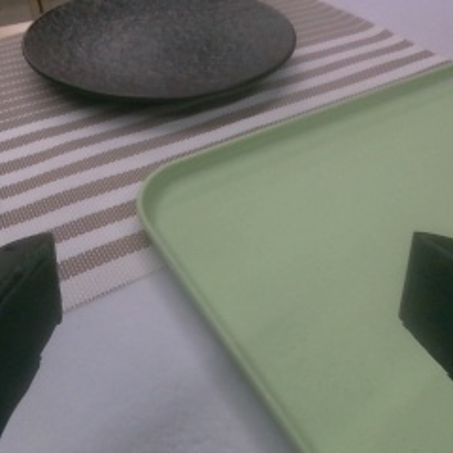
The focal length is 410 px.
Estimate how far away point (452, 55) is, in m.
0.345
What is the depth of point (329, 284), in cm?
18.4
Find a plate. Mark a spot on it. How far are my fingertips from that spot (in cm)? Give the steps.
Where the fingertips would meet: at (225, 253), depth: about 11.4 cm
Plate: at (121, 50), depth: about 32.2 cm
Forward = object depth - fingertip depth = 32.2 - 11.4 = 20.8 cm
Right of the fingertips: about -6.4 cm
Down from the fingertips: about -14.7 cm
Total distance = sqrt(forward^2 + right^2 + down^2) = sqrt(20.8^2 + (-6.4)^2 + (-14.7)^2) = 26.3 cm
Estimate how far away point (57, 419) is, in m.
0.146
